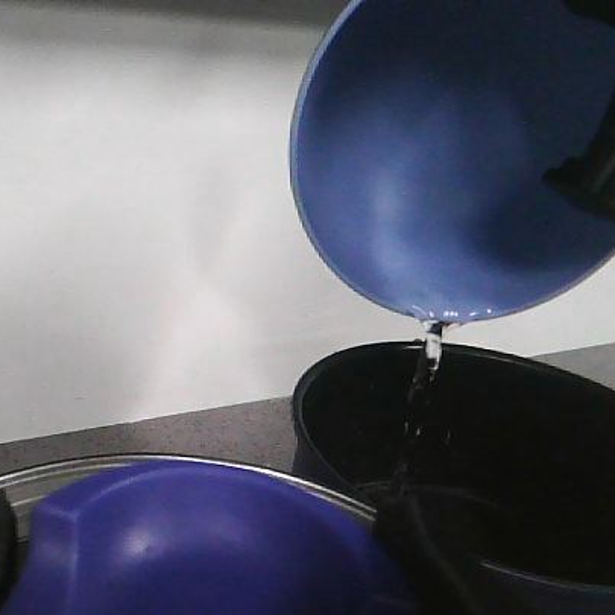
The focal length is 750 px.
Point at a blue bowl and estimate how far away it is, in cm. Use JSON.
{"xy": [198, 596], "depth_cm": 9.8}
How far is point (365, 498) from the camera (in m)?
0.253
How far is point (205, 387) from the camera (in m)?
0.573
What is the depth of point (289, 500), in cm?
10.6
